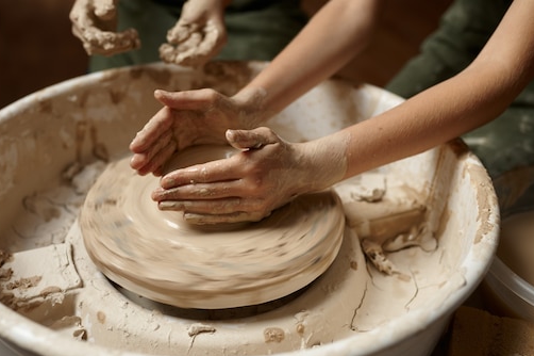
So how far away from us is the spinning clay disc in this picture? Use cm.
104.7 cm
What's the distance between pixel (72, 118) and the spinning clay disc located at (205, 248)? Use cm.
33.5 cm
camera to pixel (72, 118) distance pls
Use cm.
128.2 cm
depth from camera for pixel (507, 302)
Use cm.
108.6 cm
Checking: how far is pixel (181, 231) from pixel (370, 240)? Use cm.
25.3 cm
